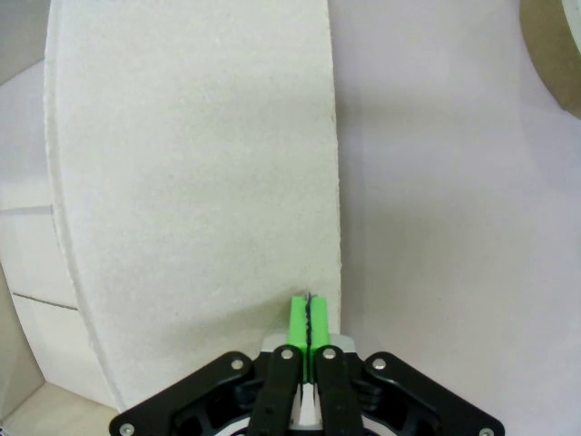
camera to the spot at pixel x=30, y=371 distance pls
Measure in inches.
10.5 in.

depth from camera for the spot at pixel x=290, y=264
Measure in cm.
14.3 cm.

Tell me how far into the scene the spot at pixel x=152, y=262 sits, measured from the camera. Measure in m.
0.118 m.

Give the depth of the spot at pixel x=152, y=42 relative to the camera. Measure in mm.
100 mm.

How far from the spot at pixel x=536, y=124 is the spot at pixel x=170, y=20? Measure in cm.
20.3 cm.

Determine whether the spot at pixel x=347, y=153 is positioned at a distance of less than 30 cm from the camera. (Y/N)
Y.

